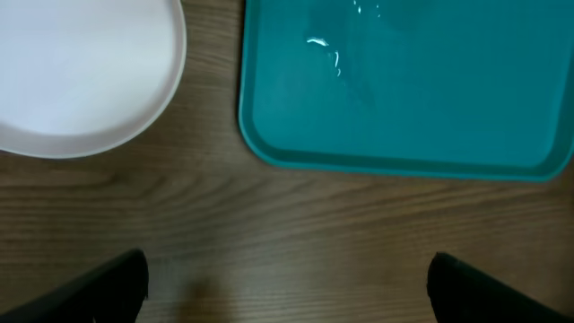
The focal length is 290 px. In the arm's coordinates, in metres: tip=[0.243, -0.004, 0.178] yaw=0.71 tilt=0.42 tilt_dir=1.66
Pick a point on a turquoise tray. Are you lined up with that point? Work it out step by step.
Turquoise tray: at (417, 88)
Where the gripper would land: (237, 174)
Error right in the picture ≈ 0.189 m
Error up in the picture ≈ 0.088 m
Picture right, in the arm's axes = (cos(yaw), sin(yaw)) = (cos(0.71), sin(0.71)) = (0.758, 0.652)
Picture up, in the arm's axes = (-sin(yaw), cos(yaw)) = (-0.652, 0.758)
Move = error right × picture right + error up × picture up = 0.189 × (0.758, 0.652) + 0.088 × (-0.652, 0.758) = (0.086, 0.190) m
Target = tip + move = (0.243, -0.004) + (0.086, 0.190) = (0.329, 0.186) m
Distance to move = √(0.086² + 0.190²) = 0.209 m
Lined up (within 0.02 m)? 0.209 ≥ 0.02, so no
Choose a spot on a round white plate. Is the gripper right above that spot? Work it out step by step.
Round white plate: at (92, 52)
Where the gripper would land: (237, 174)
Error right in the picture ≈ -0.114 m
Error up in the picture ≈ 0.102 m
Picture right, in the arm's axes = (cos(yaw), sin(yaw)) = (cos(0.71), sin(0.71)) = (0.758, 0.652)
Picture up, in the arm's axes = (-sin(yaw), cos(yaw)) = (-0.652, 0.758)
Move = error right × picture right + error up × picture up = -0.114 × (0.758, 0.652) + 0.102 × (-0.652, 0.758) = (-0.153, 0.003) m
Target = tip + move = (0.243, -0.004) + (-0.153, 0.003) = (0.090, -0.001) m
Distance to move = √((-0.153)² + 0.003²) = 0.153 m
Lined up (within 0.02 m)? 0.153 ≥ 0.02, so no
